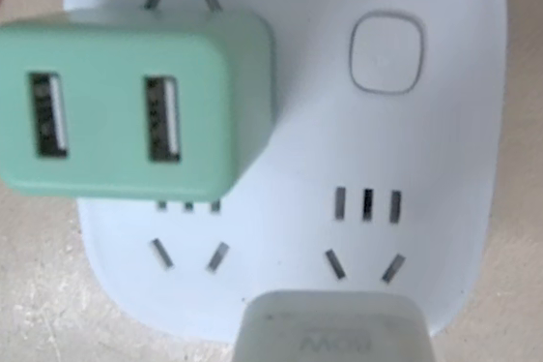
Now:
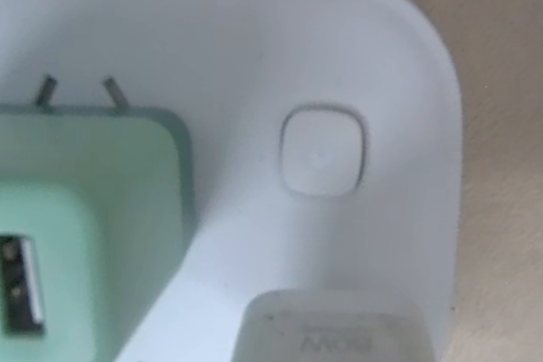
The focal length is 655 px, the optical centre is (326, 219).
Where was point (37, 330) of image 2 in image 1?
[174, 159]
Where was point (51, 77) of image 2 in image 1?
out of view
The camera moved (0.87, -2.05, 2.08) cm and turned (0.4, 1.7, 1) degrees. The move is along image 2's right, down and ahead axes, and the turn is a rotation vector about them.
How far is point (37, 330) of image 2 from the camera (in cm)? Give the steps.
Match in image 1: (174, 159)
Lens distortion: small, but non-square pixels can throw off triangulation
Depth ≈ 8.1 cm
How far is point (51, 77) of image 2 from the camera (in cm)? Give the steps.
Match in image 1: out of view, so can't triangulate
Depth ≈ 11.6 cm
